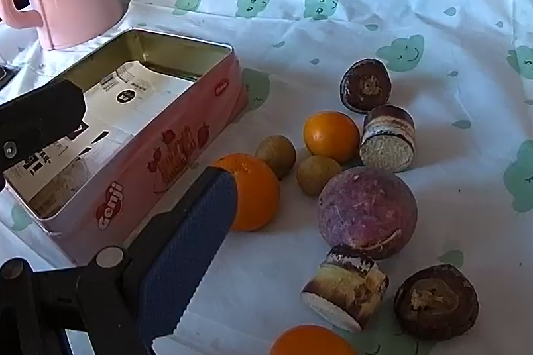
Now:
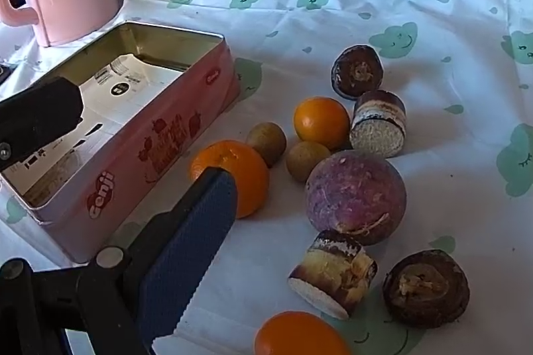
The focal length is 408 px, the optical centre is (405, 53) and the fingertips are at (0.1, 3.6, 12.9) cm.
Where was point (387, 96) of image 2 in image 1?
[397, 111]
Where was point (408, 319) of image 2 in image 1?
[418, 332]
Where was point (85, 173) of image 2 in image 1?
[94, 184]
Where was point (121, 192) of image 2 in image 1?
[130, 203]
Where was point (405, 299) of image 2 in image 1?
[417, 313]
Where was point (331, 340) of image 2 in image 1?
[343, 353]
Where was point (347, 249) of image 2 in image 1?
[360, 264]
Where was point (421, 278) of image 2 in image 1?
[432, 292]
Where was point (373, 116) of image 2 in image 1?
[384, 132]
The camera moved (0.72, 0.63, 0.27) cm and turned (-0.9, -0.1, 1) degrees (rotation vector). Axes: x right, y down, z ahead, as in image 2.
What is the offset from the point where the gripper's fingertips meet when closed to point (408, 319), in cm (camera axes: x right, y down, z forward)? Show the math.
Match in image 1: (418, 332)
Lens distortion: too large to triangulate
Depth by eye ≈ 14.9 cm
Right of the camera ≈ 0.1 cm
Down from the camera ≈ 11.5 cm
Offset = (right, down, depth) − fingertips = (0.1, 11.5, 14.9) − (0.1, 3.6, 12.9) = (0.0, 7.9, 2.0) cm
Between the fingers? no
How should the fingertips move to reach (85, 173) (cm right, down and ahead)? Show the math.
Match in image 1: (94, 184)
Lens distortion: too large to triangulate
Depth by eye ≈ 16.6 cm
Right of the camera ≈ -17.7 cm
Down from the camera ≈ 6.6 cm
Offset = (right, down, depth) − fingertips = (-17.7, 6.6, 16.6) − (0.1, 3.6, 12.9) = (-17.8, 3.0, 3.7) cm
Between the fingers? no
